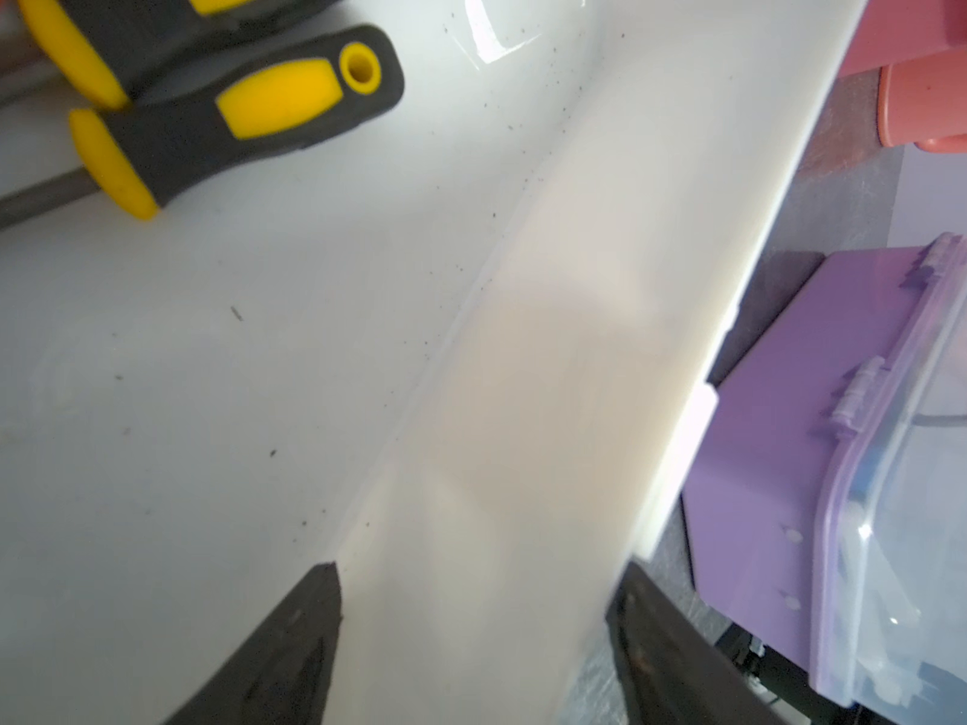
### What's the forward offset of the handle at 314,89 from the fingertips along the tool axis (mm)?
roughly 40 mm

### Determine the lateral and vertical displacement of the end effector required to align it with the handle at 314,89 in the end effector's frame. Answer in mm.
left 32 mm; up 97 mm

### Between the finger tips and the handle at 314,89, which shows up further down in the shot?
the finger tips

